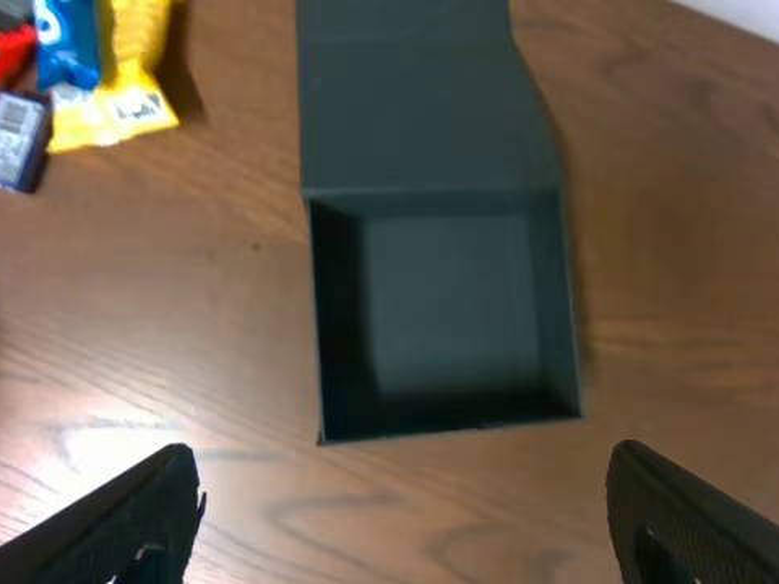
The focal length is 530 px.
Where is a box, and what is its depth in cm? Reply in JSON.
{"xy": [434, 188], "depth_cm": 45.0}
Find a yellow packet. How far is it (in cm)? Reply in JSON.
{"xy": [101, 115], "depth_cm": 41.7}
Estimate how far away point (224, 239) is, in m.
0.455
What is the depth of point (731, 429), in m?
0.484
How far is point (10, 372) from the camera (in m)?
0.431
